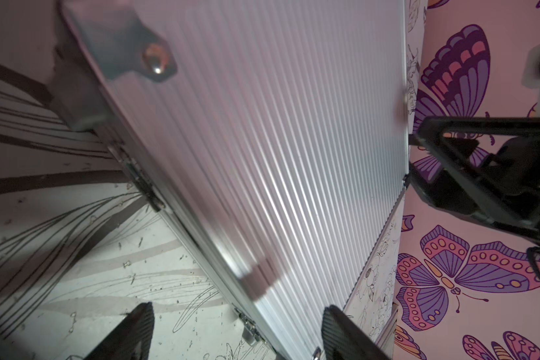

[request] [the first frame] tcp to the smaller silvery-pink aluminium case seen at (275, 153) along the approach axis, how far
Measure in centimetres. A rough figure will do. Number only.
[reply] 3
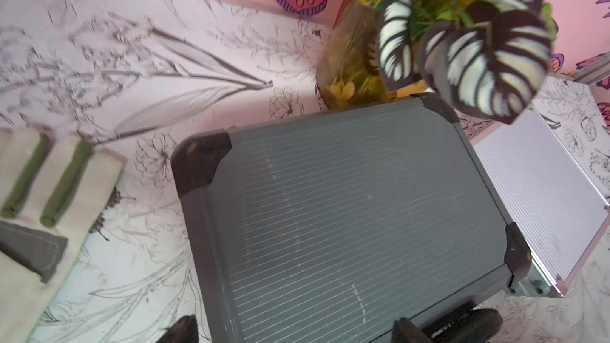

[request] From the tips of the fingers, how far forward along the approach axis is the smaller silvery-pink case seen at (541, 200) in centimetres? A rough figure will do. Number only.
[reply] 25
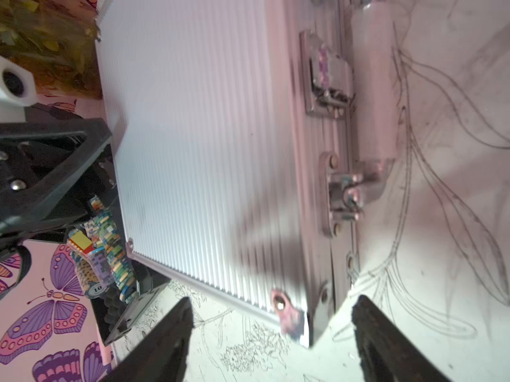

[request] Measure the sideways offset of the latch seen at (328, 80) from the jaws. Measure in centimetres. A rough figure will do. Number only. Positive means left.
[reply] -2
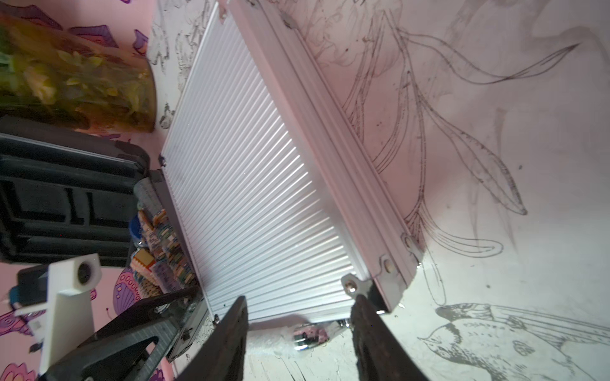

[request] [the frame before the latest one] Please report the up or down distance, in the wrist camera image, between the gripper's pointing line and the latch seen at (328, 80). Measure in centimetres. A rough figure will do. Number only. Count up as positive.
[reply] 9
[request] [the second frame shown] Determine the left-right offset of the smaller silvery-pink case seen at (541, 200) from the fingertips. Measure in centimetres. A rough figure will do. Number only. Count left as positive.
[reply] -35
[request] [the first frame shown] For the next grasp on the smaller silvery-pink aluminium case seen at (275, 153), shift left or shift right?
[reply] right
